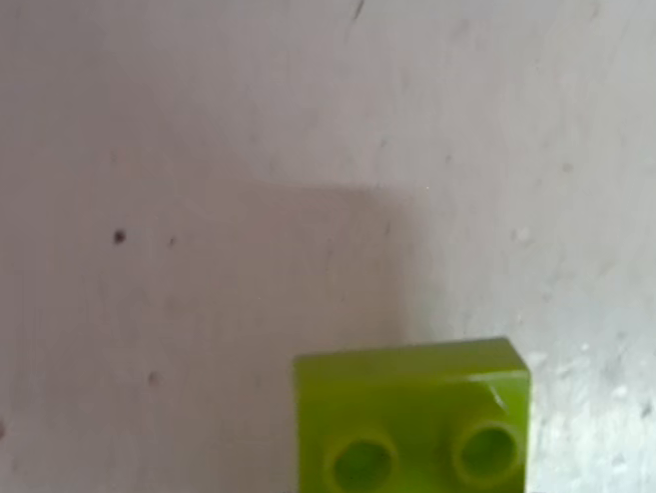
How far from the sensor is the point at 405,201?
0.12 meters

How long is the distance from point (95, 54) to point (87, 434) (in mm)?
60

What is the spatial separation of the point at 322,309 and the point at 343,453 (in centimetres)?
3.4

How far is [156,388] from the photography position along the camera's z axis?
0.401 ft

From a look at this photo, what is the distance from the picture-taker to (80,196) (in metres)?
0.11

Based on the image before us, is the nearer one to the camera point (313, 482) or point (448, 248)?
point (313, 482)

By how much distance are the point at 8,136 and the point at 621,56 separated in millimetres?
103

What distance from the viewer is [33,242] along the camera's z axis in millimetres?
116

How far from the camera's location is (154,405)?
123 millimetres

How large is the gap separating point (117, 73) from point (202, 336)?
43 mm

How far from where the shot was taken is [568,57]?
110 mm

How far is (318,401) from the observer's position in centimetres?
8.8

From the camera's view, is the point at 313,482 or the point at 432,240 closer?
the point at 313,482

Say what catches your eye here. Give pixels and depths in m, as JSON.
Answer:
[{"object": "lime green lego", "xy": [413, 484], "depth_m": 0.089}]

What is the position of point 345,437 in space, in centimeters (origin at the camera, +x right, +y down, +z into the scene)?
(0.3, 2.1, 8.7)

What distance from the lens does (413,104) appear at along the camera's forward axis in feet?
0.37

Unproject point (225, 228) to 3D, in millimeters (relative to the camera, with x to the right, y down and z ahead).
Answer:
(-17, -3, 116)
